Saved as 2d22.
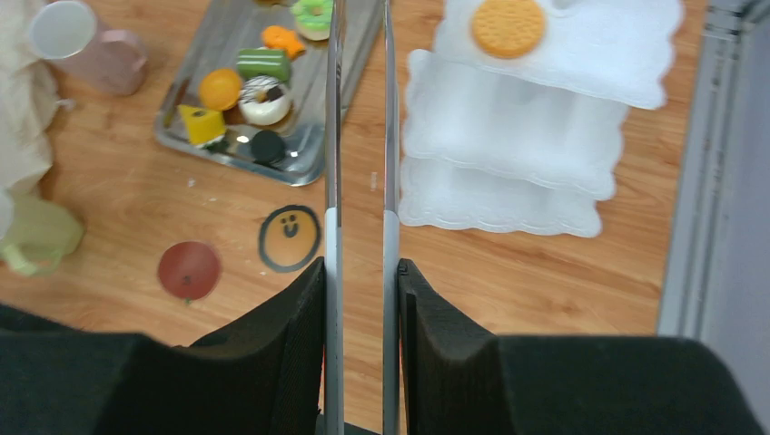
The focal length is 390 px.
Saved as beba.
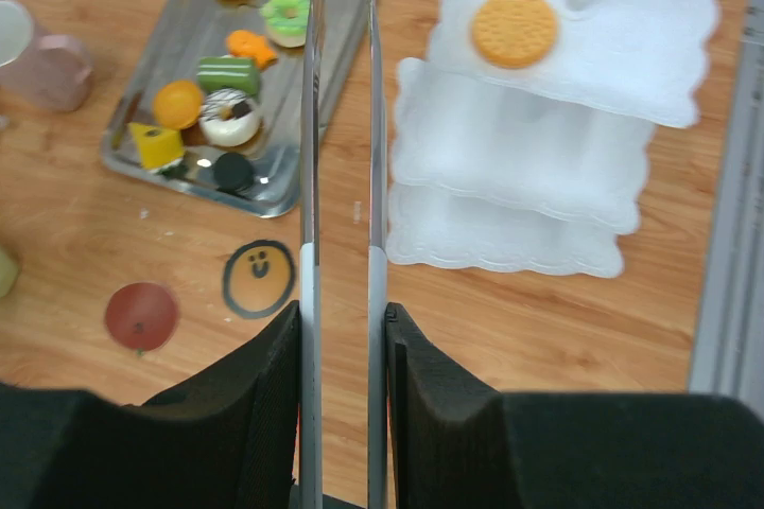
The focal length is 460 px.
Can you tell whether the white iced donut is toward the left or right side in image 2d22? left
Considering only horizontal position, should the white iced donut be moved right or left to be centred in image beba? right
